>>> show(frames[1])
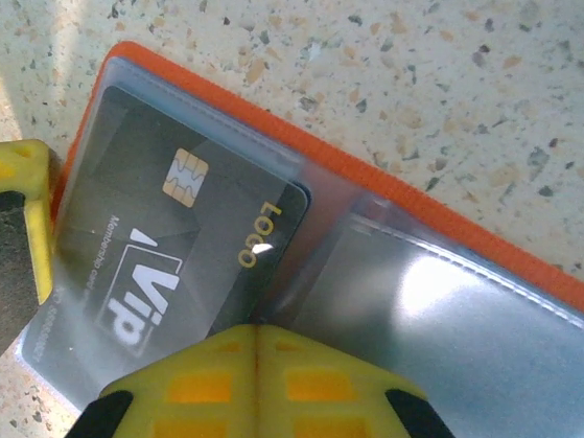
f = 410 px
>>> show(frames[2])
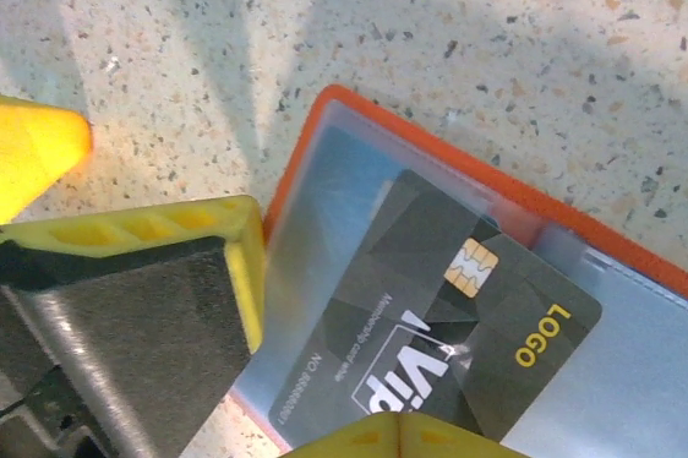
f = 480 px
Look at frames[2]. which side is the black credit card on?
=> right
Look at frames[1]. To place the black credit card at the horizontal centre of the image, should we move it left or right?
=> right
